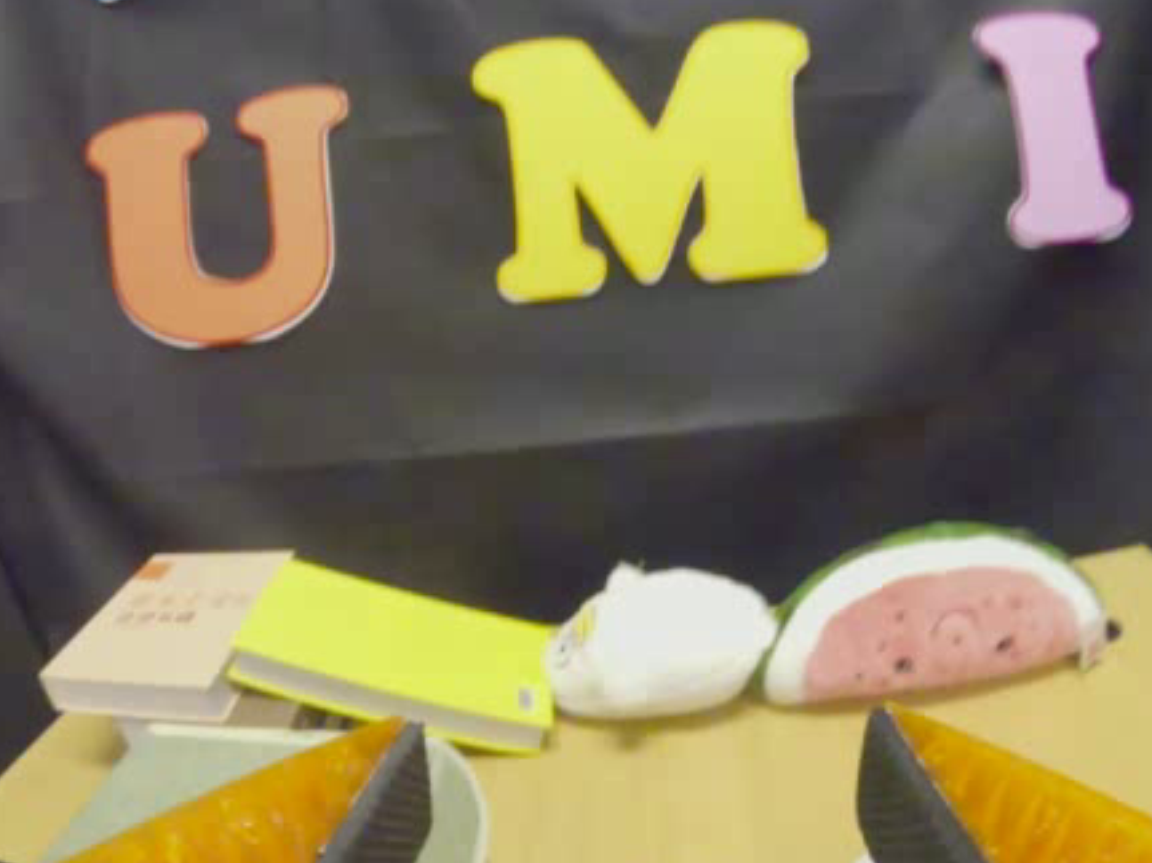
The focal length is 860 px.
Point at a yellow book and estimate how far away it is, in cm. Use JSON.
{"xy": [399, 653], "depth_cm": 61.8}
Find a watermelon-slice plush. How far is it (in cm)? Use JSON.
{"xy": [942, 623], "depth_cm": 61.3}
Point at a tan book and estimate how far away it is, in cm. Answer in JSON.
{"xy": [161, 634], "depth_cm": 56.5}
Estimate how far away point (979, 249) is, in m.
0.857
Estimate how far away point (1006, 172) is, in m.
0.849
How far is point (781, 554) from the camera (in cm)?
89.2
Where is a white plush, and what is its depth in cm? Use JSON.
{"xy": [661, 639], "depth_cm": 62.5}
